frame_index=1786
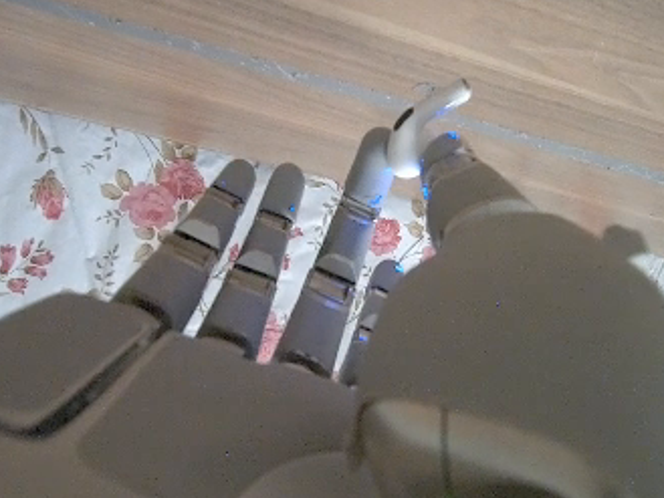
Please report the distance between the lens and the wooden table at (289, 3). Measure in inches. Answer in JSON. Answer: {"estimate_in": 9}
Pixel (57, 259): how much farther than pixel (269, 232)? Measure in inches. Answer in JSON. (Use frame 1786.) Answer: {"estimate_in": 15}
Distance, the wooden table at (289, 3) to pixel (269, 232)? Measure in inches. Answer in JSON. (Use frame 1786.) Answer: {"estimate_in": 5}
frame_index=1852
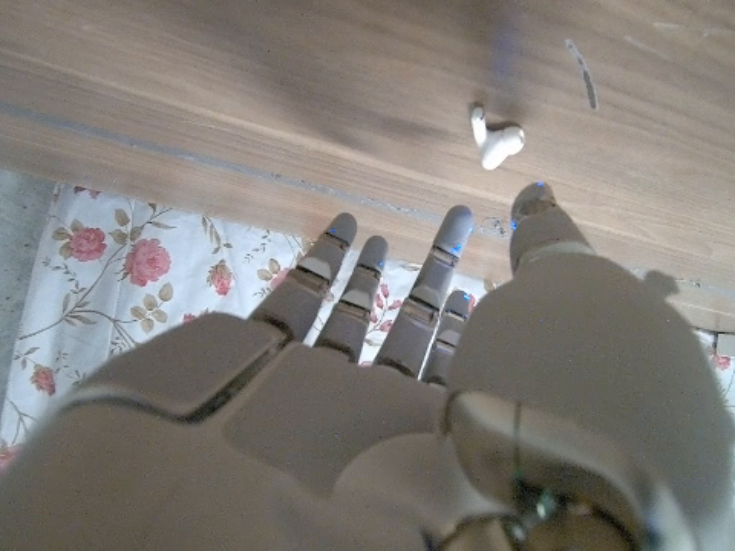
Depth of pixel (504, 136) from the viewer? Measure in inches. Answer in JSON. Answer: {"estimate_in": 6}
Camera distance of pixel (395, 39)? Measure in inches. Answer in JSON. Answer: {"estimate_in": 5}
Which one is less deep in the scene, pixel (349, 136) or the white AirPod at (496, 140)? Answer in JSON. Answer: {"estimate": "white AirPod at (496, 140)"}
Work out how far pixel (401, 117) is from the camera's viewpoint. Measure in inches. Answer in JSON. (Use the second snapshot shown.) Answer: {"estimate_in": 7}
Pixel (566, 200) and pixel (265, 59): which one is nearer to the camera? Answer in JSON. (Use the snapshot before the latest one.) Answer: {"estimate": "pixel (265, 59)"}
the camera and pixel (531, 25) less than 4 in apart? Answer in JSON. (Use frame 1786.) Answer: {"estimate": false}
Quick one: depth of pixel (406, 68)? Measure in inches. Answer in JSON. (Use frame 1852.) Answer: {"estimate_in": 5}
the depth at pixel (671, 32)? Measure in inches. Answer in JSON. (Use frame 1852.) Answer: {"estimate_in": 4}
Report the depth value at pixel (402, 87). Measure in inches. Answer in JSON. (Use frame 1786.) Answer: {"estimate_in": 11}
